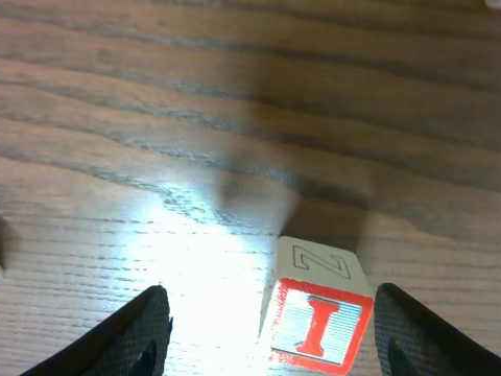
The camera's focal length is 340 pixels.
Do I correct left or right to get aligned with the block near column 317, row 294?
right
